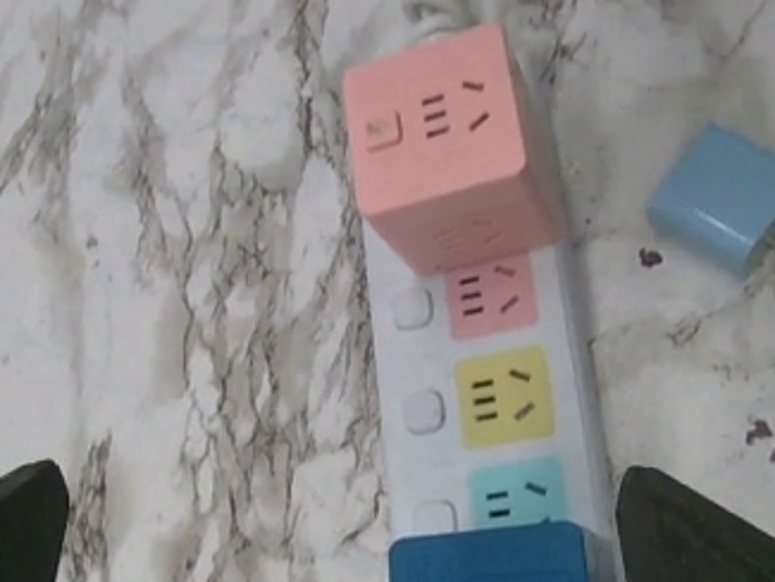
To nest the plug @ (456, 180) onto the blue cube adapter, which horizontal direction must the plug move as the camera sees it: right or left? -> Right
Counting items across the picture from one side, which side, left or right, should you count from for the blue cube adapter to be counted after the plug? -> Left
